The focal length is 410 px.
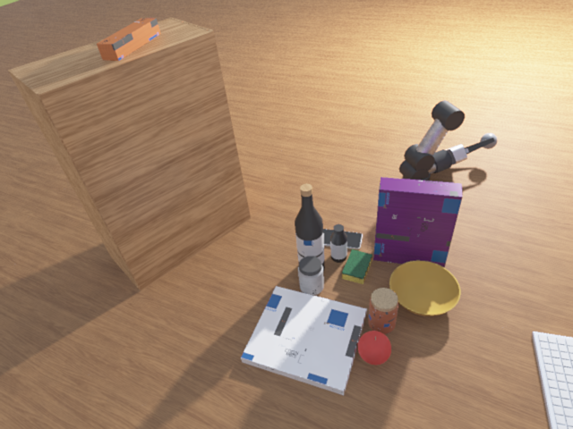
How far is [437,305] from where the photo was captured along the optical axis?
1075 millimetres

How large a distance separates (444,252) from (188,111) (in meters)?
0.779

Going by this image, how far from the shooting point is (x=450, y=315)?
1.056m

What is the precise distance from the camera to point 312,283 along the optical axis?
3.609 ft

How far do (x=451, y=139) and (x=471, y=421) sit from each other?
1.115 metres

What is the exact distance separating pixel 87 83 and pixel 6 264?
0.826m

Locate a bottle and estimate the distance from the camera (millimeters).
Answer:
(309, 228), 1063 millimeters

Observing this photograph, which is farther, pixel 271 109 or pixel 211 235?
pixel 271 109

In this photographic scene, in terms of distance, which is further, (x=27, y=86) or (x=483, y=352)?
(x=483, y=352)

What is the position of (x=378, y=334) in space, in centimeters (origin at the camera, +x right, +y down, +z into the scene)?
(21.4, 28.0, 95.6)

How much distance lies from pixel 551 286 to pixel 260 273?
0.796 metres

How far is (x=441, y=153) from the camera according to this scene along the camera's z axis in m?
1.431

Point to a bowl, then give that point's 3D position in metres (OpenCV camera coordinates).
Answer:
(424, 288), at (0.378, 0.202, 1.120)

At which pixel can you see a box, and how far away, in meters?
(415, 220), 1.073 meters

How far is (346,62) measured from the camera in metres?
2.331

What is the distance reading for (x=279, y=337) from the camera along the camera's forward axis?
1.026 metres

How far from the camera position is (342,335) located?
1014mm

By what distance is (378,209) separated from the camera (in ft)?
3.549

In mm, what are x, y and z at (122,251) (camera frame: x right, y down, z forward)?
(-440, 100, 1099)

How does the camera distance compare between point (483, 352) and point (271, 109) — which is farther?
point (271, 109)
